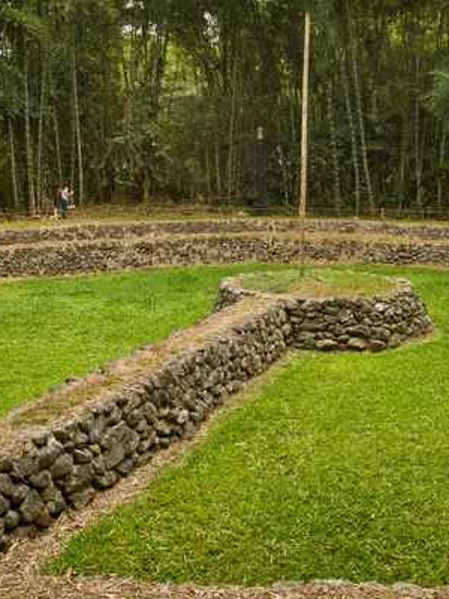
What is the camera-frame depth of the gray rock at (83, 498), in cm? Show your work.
Opposite edges: (70, 505), (95, 492)
Real size parallel to the image plane ≈ 21.1 cm
Size in pixels = √((95 − 70)² + (505 − 492)²) = 28 px
Focal length ≈ 670 px
Distance from the camera = focal length × real size ÷ size in pixels = 670 × 21.1 ÷ 28 = 504.9 cm
